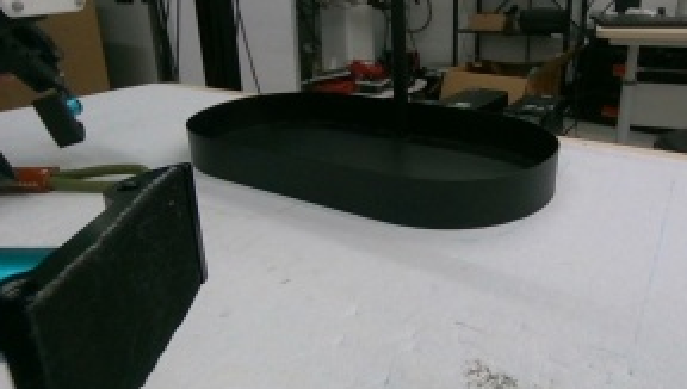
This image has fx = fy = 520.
**Question:** Please identify which of the spot at (361, 122) and the spot at (134, 53) is nearest the camera.
**Answer:** The spot at (361, 122).

**Question:** What's the z-distance of the spot at (277, 5) from the camera in cm?
**Answer:** 233.8 centimetres.

**Question:** What is the direct line distance between the spot at (134, 53) and the spot at (277, 5) in cm?
**Answer:** 64.8 centimetres.

**Question:** Work out how far the spot at (337, 177) is from the spot at (361, 122). (in cm)
**Answer:** 16.9 centimetres.

**Question:** Camera-to-spot at (480, 251) range in cm?
**Answer:** 26.4 centimetres.

**Question:** camera to the spot at (337, 177) distance pls
(in cm)
**Answer:** 31.1 centimetres.

**Question:** Which one's further back, the spot at (623, 141) or the spot at (225, 153)?
**Answer:** The spot at (623, 141).

